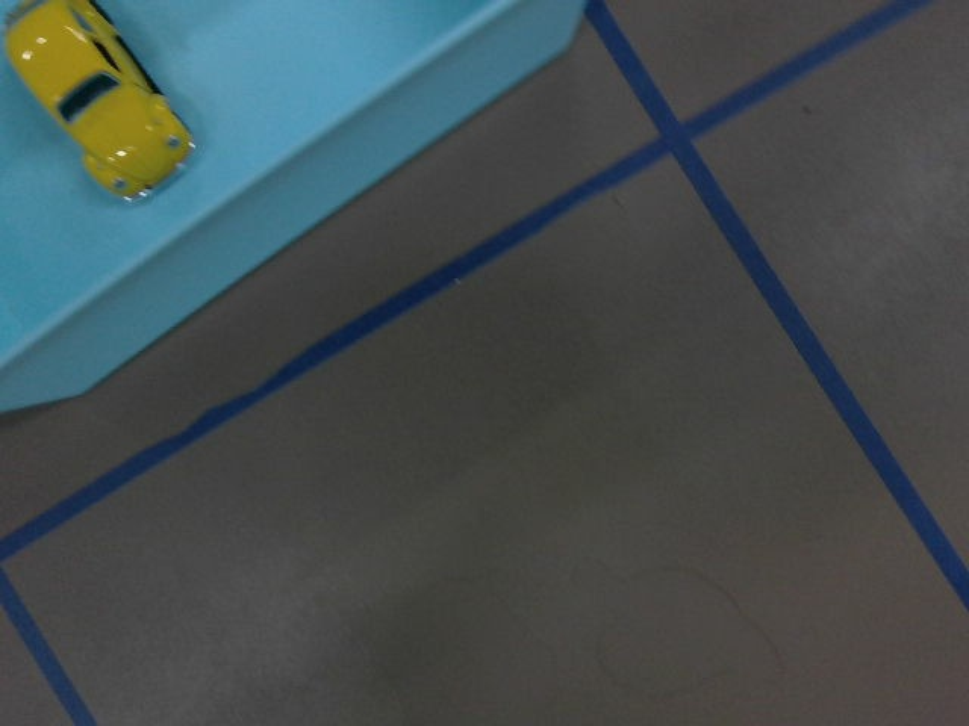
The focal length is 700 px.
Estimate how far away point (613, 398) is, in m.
0.33
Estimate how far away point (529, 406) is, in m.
0.34
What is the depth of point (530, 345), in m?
0.33
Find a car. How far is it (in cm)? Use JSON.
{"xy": [68, 53], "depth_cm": 30.7}
